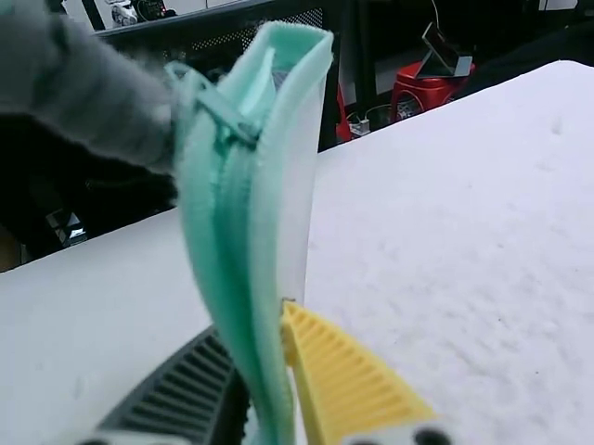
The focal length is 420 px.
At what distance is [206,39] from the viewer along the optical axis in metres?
0.479

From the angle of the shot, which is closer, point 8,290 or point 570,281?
point 570,281

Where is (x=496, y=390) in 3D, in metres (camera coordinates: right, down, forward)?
(0.112, 0.095, 0.238)

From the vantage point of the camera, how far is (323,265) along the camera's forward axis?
34.8cm

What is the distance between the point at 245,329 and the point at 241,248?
19 mm

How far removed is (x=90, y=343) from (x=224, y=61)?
13.98 inches

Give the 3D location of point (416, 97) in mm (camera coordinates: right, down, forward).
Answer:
(510, -541, 1812)

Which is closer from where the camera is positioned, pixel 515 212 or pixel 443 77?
pixel 515 212

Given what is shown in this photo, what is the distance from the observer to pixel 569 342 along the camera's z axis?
0.253 meters

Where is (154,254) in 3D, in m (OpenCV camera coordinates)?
(-0.139, 0.030, 0.406)

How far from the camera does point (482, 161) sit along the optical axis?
0.435 m

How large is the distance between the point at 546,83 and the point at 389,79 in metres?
1.594

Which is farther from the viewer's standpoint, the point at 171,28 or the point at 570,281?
the point at 171,28

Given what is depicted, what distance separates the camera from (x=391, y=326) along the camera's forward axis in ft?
0.940

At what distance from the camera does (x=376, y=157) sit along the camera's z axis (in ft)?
1.585

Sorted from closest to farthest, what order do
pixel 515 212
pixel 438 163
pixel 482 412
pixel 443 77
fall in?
pixel 482 412 < pixel 515 212 < pixel 438 163 < pixel 443 77

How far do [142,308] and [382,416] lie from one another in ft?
0.990

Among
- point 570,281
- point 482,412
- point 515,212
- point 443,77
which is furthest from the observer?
point 443,77

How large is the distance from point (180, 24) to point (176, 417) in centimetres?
45.5

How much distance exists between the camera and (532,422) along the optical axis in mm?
220

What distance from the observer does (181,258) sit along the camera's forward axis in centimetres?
39.3

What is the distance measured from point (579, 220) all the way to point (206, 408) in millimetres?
354

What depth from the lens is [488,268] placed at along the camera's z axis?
0.314m
